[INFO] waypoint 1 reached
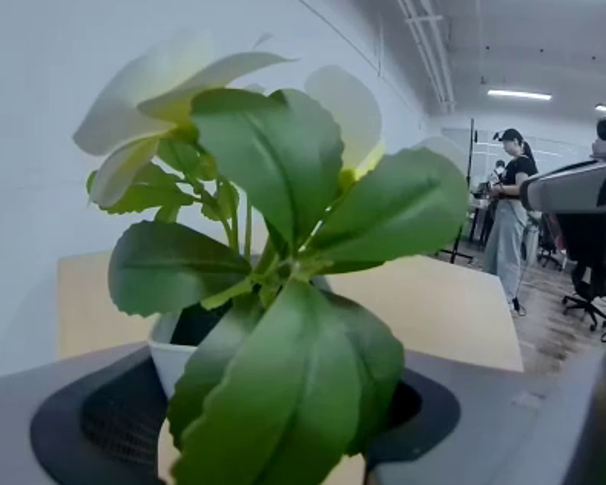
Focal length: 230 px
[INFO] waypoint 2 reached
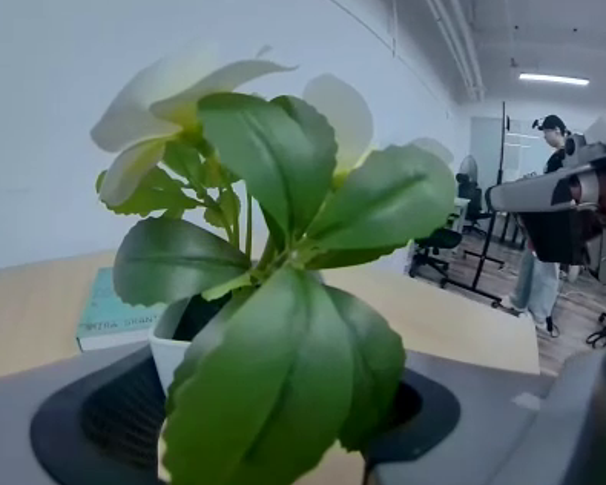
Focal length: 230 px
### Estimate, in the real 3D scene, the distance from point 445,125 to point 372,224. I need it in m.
4.583 metres.

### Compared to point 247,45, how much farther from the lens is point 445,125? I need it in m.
2.701 metres.

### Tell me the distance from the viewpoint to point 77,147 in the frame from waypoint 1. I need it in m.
0.443 metres.

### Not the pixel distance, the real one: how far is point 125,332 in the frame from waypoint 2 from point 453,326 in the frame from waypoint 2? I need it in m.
0.568 metres.

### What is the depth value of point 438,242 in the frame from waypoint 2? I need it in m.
2.242 metres.

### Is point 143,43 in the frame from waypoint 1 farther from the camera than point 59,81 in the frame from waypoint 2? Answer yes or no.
Yes.

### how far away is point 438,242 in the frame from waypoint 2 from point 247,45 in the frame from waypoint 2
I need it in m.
2.285 metres.

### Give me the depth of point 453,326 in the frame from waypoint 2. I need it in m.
0.418 metres.

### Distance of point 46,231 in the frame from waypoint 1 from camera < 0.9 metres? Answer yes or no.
Yes.

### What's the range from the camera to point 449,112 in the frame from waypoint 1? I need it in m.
4.612 metres.

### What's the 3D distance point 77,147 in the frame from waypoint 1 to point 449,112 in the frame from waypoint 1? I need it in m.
6.372 metres.

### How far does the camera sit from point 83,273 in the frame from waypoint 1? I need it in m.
0.409 metres.

